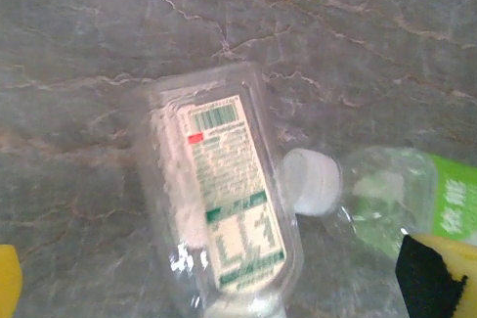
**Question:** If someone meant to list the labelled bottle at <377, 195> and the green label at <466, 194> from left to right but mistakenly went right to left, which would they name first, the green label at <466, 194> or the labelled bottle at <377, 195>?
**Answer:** the green label

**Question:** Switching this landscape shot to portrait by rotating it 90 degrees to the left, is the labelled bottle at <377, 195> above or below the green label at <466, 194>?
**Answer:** below

